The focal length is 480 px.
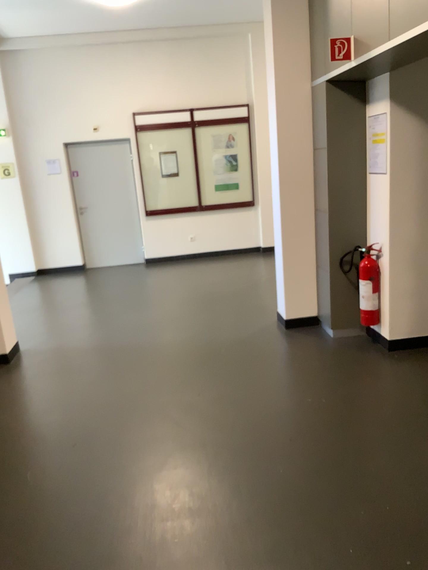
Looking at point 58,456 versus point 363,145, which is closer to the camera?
point 58,456

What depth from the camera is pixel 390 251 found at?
141 inches

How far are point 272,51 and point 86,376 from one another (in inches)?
119

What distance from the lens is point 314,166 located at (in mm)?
4059

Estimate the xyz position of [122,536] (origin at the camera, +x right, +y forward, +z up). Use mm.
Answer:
(-396, 2100, -1132)

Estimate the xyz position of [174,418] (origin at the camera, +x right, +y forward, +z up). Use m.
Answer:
(-0.25, 3.03, -0.88)

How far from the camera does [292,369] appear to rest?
3586mm

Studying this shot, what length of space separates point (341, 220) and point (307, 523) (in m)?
2.55

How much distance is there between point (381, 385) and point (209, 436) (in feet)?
4.10

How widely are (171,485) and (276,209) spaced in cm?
258

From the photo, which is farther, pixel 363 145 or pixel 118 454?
pixel 363 145

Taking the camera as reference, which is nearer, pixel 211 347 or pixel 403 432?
pixel 403 432

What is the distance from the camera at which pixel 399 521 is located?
206 centimetres

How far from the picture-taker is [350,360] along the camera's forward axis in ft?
12.0

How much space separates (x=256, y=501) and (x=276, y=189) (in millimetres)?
2678

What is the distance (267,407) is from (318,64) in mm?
2568

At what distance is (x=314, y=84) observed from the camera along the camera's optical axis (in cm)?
366

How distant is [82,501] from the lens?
2342 millimetres

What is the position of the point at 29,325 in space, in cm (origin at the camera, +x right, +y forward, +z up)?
(-191, 497, -48)

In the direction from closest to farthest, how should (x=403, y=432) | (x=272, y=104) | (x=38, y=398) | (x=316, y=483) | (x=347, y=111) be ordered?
1. (x=316, y=483)
2. (x=403, y=432)
3. (x=38, y=398)
4. (x=347, y=111)
5. (x=272, y=104)

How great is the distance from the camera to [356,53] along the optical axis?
2.93 m

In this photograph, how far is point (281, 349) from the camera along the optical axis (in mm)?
3988

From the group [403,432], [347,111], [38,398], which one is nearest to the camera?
[403,432]
